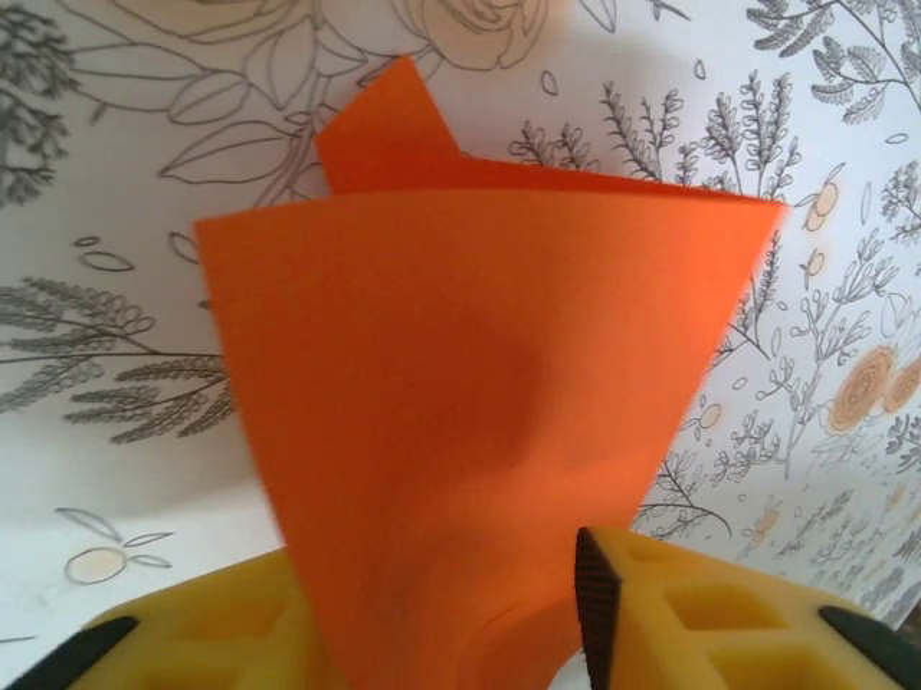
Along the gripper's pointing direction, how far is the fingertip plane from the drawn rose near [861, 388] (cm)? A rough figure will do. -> 12 cm.
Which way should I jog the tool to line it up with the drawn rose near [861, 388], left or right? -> For the drawn rose near [861, 388], it's right.
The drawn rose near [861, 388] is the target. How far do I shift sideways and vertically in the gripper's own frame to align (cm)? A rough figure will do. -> It's 16 cm right and 4 cm down.
